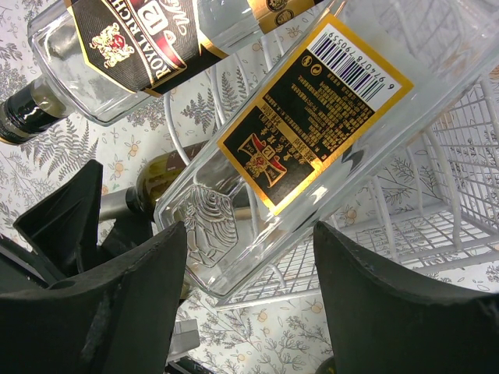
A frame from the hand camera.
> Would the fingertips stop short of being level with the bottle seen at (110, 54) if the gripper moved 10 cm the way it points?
no
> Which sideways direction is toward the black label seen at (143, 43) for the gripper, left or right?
left
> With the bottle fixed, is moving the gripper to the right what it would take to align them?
no
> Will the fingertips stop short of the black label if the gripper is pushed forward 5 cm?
yes
